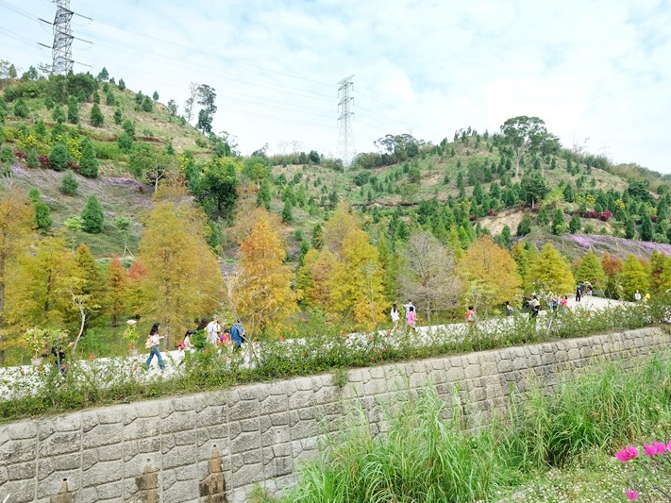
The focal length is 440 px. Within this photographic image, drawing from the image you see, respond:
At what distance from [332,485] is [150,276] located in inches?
487

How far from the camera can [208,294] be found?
17.9 meters

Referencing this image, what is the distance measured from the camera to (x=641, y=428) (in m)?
5.69

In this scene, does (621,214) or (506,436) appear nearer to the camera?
(506,436)

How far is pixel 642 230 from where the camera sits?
3957cm

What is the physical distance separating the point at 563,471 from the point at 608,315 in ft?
21.9

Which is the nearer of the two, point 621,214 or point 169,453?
point 169,453

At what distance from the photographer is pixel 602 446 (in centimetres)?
530

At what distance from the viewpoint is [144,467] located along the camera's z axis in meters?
5.81

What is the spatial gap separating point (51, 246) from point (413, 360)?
15235 mm

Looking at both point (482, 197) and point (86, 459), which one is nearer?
point (86, 459)

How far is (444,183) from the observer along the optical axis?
67613 millimetres

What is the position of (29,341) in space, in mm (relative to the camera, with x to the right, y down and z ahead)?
(-5559, 1651, 8542)

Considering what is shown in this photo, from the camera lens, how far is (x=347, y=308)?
729 inches

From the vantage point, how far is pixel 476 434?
19.3ft

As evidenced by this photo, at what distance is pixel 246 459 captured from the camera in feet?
20.7

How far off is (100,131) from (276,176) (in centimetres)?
2346

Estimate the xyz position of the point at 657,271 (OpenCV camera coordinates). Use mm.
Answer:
(21185, 1305, 27158)

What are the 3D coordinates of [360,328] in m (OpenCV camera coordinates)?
(1.01, 2.91, 16.39)

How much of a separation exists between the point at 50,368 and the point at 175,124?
242ft

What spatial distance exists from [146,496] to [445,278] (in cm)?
1769

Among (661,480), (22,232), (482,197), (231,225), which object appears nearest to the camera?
(661,480)

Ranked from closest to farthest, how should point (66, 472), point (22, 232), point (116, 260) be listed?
point (66, 472) → point (22, 232) → point (116, 260)
